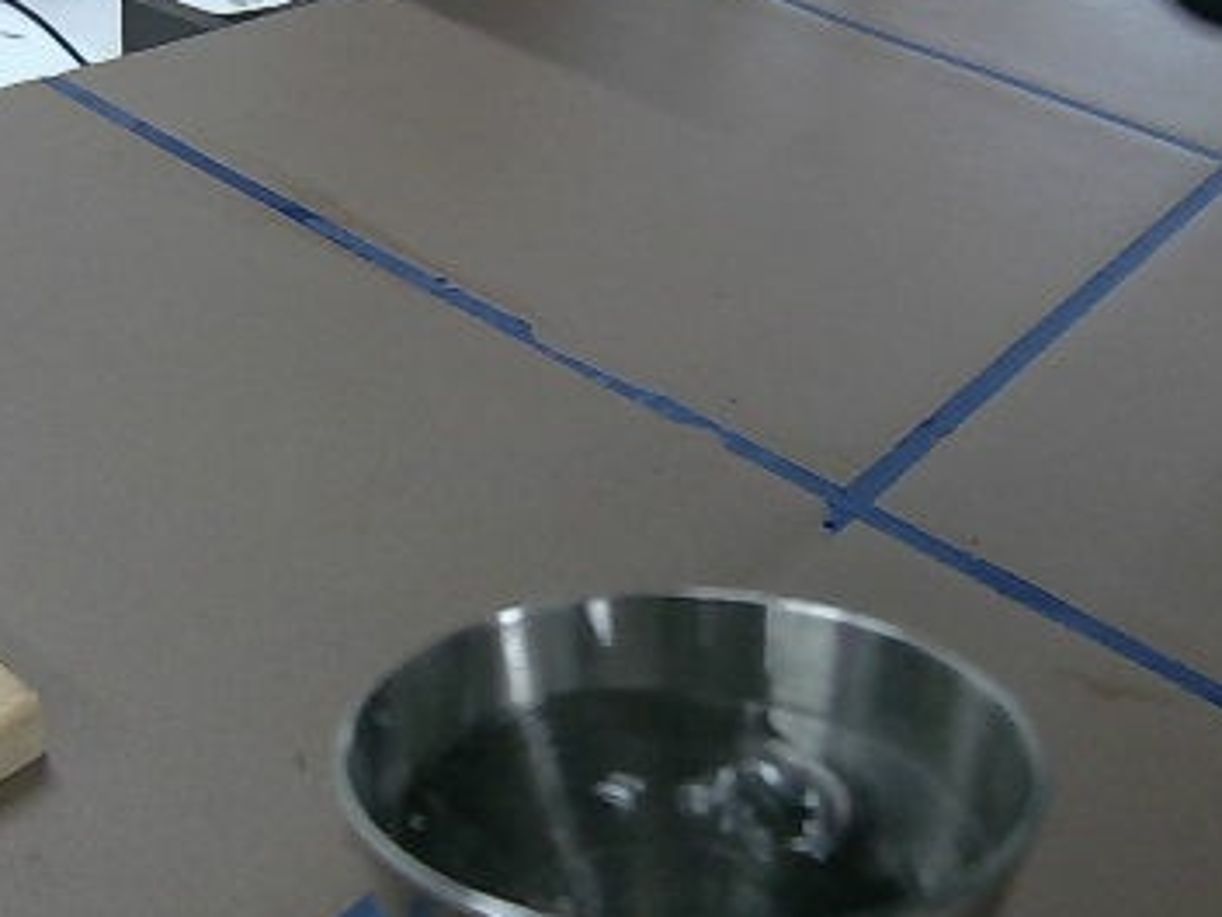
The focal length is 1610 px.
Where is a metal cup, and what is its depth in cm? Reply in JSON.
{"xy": [699, 838], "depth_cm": 13.2}
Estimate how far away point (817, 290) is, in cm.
62.6
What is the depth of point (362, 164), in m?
0.667
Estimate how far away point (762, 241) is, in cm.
65.7
